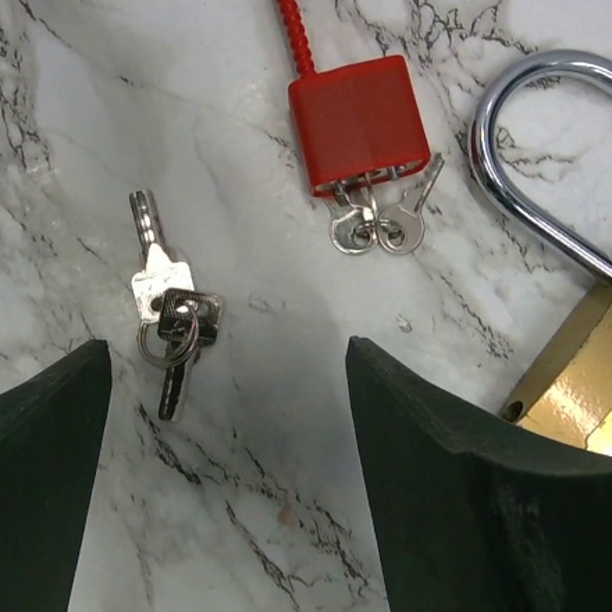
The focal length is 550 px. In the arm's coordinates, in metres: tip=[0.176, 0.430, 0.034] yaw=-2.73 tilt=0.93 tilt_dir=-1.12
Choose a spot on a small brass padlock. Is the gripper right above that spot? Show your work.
Small brass padlock: pixel (605, 390)
Going straight down, the gripper lands at: (233, 348)
Gap right in the picture ≈ 0.101 m
Gap up in the picture ≈ -0.010 m
Picture right, in the arm's axes = (cos(yaw), sin(yaw)) = (cos(-2.73), sin(-2.73)) = (-0.916, -0.400)
Picture up, in the arm's axes = (-sin(yaw), cos(yaw)) = (0.400, -0.916)
Move = gap right × picture right + gap up × picture up = 0.101 × (-0.916, -0.400) + (-0.010) × (0.400, -0.916) = (-0.097, -0.031) m
Goal = tip + move = (0.176, 0.430) + (-0.097, -0.031) = (0.079, 0.399) m
Length of the move = √((-0.097)² + (-0.031)²) = 0.102 m
Lined up (within 0.02 m)? 0.102 ≥ 0.02, so no
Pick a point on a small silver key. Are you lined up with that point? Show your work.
Small silver key: pixel (160, 274)
Going straight down, the gripper lands at: (233, 348)
Gap right in the picture ≈ -0.022 m
Gap up in the picture ≈ 0.023 m
Picture right, in the arm's axes = (cos(yaw), sin(yaw)) = (cos(-2.73), sin(-2.73)) = (-0.916, -0.400)
Picture up, in the arm's axes = (-sin(yaw), cos(yaw)) = (0.400, -0.916)
Move = gap right × picture right + gap up × picture up = -0.022 × (-0.916, -0.400) + 0.023 × (0.400, -0.916) = (0.029, -0.012) m
Goal = tip + move = (0.176, 0.430) + (0.029, -0.012) = (0.205, 0.418) m
Length of the move = √(0.029² + (-0.012)²) = 0.031 m
Lined up (within 0.02 m)? 0.031 ≥ 0.02, so no
